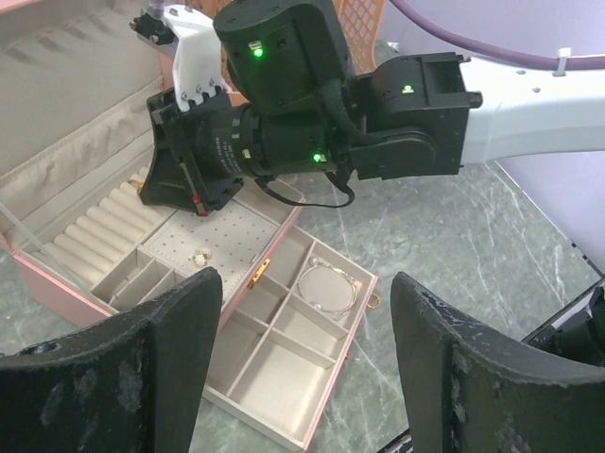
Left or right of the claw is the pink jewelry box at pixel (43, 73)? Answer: left
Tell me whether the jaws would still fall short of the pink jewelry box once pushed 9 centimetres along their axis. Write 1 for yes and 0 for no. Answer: 1
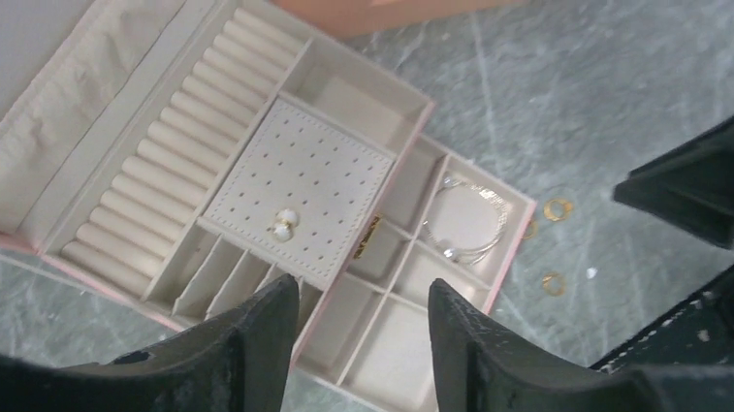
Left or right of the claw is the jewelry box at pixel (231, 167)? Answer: left
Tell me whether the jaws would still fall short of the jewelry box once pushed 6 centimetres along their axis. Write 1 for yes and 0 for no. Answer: 1
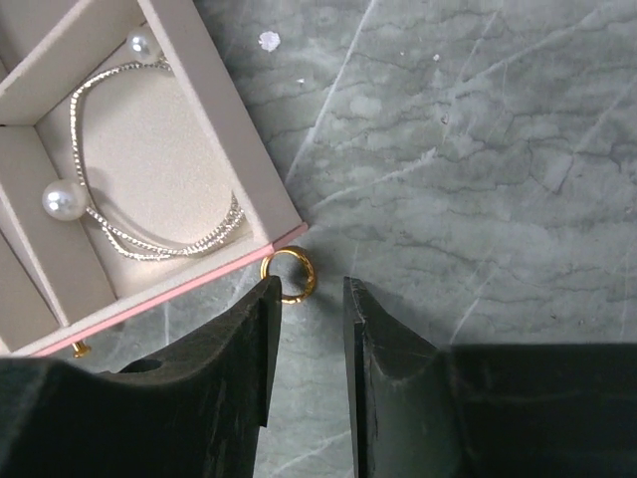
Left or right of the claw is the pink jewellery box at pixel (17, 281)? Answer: left
